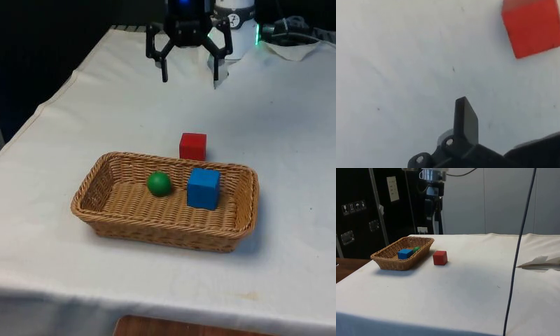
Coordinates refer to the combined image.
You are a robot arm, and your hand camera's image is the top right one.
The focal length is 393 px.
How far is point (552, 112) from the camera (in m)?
0.468
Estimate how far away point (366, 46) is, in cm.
44.2
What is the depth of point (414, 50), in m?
0.439
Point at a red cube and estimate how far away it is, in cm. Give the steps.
Position in the image: (533, 19)
Endpoints: (506, 29), (559, 12)
Apparent size = √((559 − 506)² + (29 − 12)²) = 56 px
True size ≈ 5.0 cm
Distance from the camera = focal length × true size / apparent size = 393 × 5.0 / 56 = 35.1 cm
